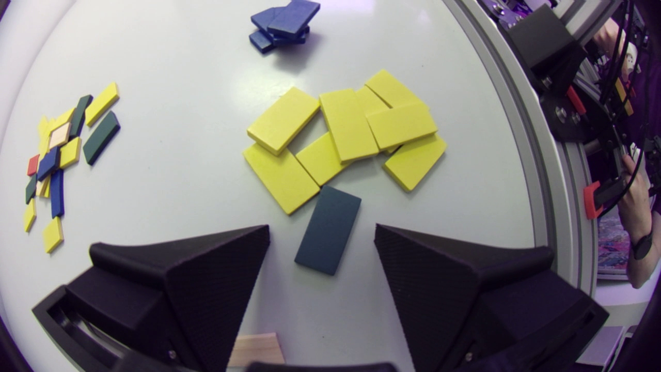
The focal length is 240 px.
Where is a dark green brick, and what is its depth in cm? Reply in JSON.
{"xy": [328, 230], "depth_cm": 11.4}
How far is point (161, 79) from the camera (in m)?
0.140
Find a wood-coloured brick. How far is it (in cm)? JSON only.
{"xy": [256, 350], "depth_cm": 9.2}
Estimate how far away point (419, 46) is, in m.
0.164
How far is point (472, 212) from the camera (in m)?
0.125
